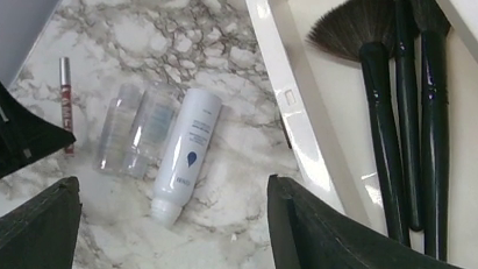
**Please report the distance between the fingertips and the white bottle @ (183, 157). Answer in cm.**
Distance is 35.1 centimetres.

